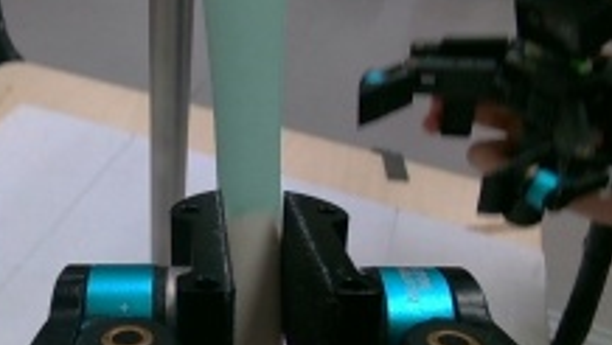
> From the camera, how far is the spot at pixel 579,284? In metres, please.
Looks like 0.46 metres.
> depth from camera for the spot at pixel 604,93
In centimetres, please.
About 34 centimetres.
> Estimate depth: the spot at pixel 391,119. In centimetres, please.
I'd say 202 centimetres.
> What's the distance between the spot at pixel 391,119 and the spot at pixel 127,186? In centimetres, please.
My estimate is 157 centimetres.
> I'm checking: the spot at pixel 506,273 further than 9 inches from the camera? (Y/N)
Y
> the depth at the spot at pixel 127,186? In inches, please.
Depth: 20 inches.
